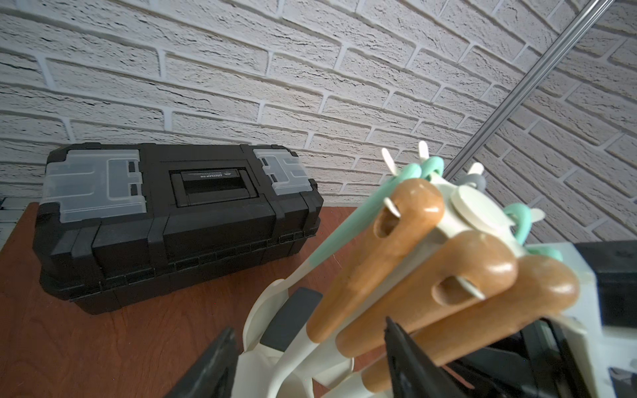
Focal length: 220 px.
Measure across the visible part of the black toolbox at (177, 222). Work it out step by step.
Physical size ≈ 23.8 cm
Edges: (177, 289), (179, 145)
Apparent size = √((179 - 177)² + (289 - 145)²) = 144 px
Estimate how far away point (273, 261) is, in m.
0.516
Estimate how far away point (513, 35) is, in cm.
53.2
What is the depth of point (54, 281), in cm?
27.1
